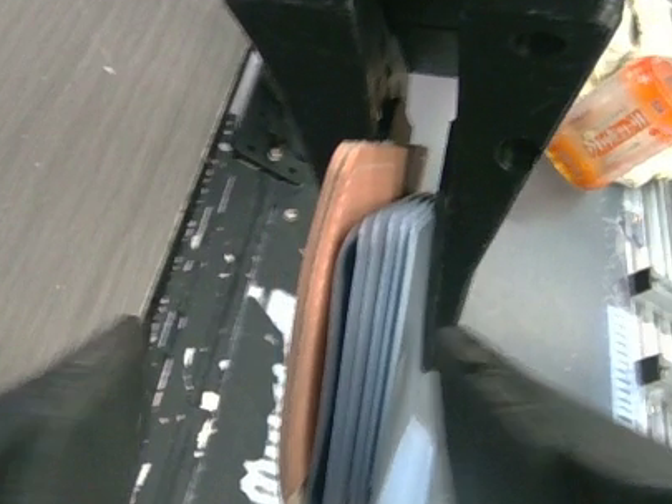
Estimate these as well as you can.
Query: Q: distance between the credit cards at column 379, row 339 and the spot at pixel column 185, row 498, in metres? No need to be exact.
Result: Around 0.38 m, point to point.
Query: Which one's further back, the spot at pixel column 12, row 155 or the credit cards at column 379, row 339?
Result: That would be the spot at pixel column 12, row 155.
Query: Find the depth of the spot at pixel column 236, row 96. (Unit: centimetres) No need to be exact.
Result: I'd say 62 cm.
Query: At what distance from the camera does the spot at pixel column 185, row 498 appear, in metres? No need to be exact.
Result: It's roughly 0.45 m from the lens.
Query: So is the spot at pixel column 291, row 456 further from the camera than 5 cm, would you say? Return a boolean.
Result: true
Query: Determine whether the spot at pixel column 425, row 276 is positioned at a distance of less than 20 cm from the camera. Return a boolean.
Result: true
